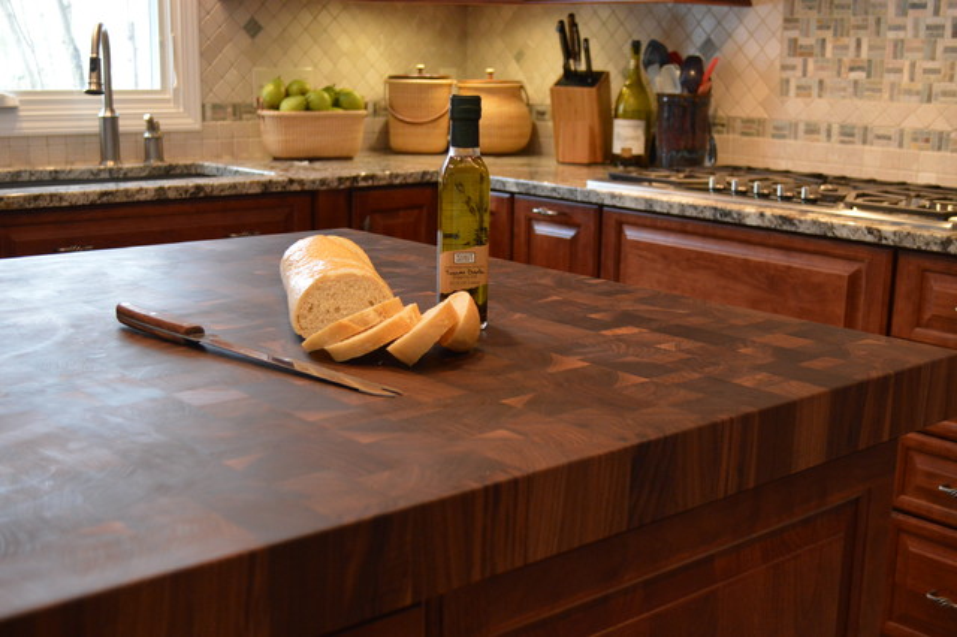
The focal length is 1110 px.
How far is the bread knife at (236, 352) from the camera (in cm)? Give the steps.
Edges: (116, 314), (399, 395)
Actual span parallel to the image plane ≈ 32.1 cm
Apparent span = sqrt((399 - 116)^2 + (395 - 314)^2) = 294 px
Depth = focal length * actual span / apparent span = 1110 * 32.1 / 294 = 121.2 cm
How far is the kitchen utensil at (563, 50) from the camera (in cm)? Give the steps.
Edges: (561, 19), (568, 74)
Actual span parallel to the image plane ≈ 18.3 cm
Apparent span = sqrt((568 - 561)^2 + (74 - 19)^2) = 55 px
Depth = focal length * actual span / apparent span = 1110 * 18.3 / 55 = 369.3 cm
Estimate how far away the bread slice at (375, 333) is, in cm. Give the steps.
Edges: (333, 358), (420, 313)
Actual span parallel to the image plane ≈ 10.4 cm
Apparent span = sqrt((420 - 333)^2 + (358 - 313)^2) = 98 px
Depth = focal length * actual span / apparent span = 1110 * 10.4 / 98 = 117.8 cm
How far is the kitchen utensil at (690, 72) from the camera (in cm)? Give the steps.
Edges: (693, 54), (690, 94)
Actual span parallel to the image plane ≈ 12.4 cm
Apparent span = sqrt((693 - 690)^2 + (94 - 54)^2) = 40 px
Depth = focal length * actual span / apparent span = 1110 * 12.4 / 40 = 344.1 cm
